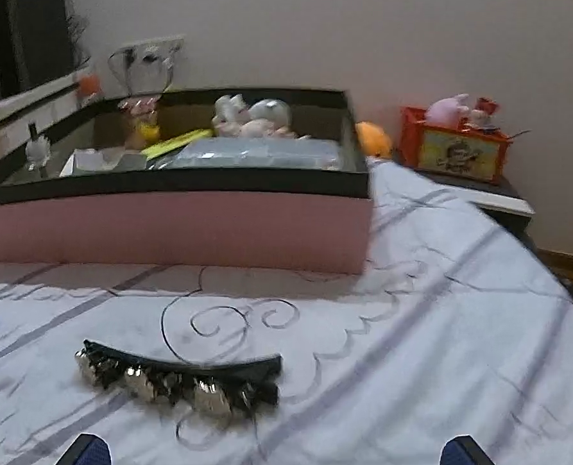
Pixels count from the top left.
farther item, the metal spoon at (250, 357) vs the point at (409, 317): Not visible
sensor-to-point at (248, 93) distance: 389 mm
the point at (70, 239) depth from viewpoint: 217 mm
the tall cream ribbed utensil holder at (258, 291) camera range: Not in the image
hair clip visible: Yes
